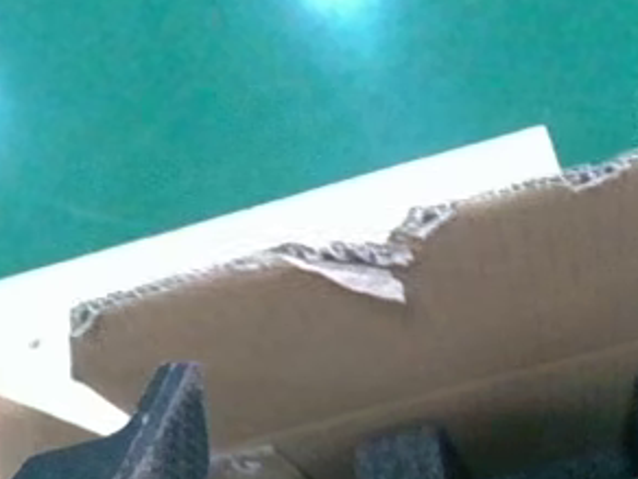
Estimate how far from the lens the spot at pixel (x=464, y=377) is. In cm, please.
34.5 cm
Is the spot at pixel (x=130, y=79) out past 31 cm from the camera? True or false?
true
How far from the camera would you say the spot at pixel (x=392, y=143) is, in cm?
52.2 cm
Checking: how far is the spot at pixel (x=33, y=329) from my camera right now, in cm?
53.0 cm
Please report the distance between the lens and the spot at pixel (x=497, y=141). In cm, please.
50.2 cm
